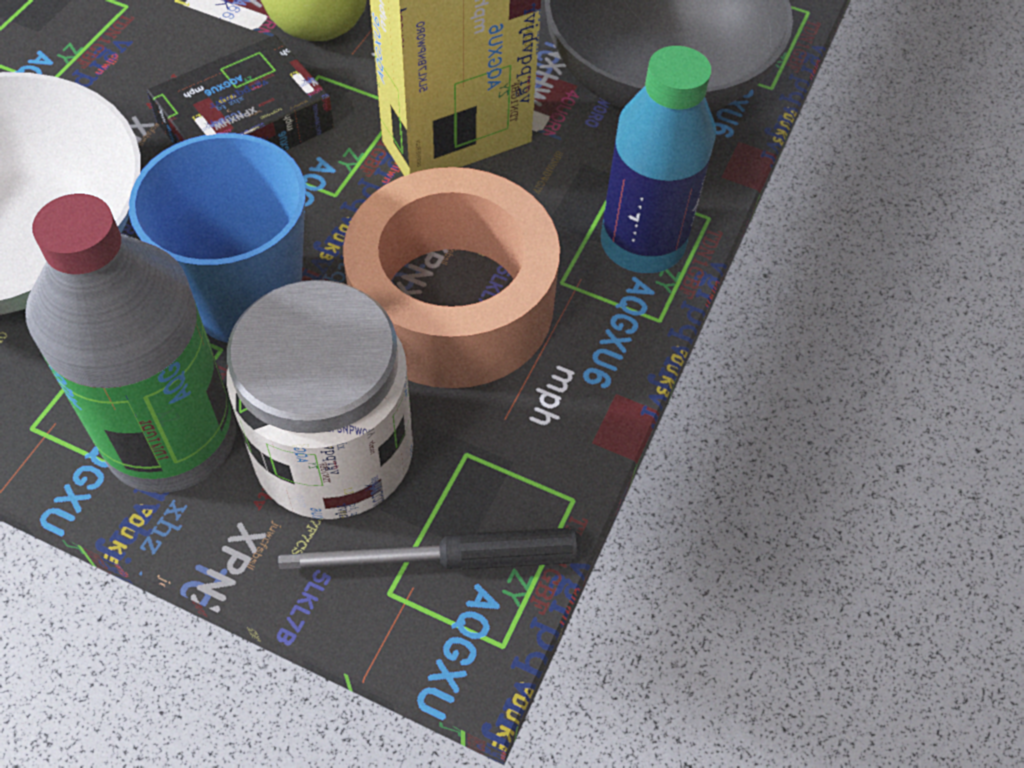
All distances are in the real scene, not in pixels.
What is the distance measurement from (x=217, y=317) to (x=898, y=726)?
3.200 feet

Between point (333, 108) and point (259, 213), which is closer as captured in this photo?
point (259, 213)

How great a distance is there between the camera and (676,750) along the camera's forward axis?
1.204 meters

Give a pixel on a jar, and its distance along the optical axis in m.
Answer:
(321, 398), 0.461 m

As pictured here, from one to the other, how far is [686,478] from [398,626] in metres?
0.915

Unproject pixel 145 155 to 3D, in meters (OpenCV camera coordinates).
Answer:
(-0.220, -0.137, 0.660)

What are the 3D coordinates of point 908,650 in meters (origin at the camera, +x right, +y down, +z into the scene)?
(0.459, 0.308, 1.274)

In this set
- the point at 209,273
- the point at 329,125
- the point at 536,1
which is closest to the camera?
the point at 209,273

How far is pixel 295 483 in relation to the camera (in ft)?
1.648

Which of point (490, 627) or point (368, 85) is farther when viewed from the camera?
point (368, 85)

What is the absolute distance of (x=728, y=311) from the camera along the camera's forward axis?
1525 mm

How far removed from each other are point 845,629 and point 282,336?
99.3 centimetres

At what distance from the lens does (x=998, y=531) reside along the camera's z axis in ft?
4.461

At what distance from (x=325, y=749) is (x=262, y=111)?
0.781 metres

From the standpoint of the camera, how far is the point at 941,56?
1820mm

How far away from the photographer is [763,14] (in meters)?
0.697

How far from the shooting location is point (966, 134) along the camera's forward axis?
1725 millimetres

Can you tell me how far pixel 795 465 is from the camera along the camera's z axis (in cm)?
139.9
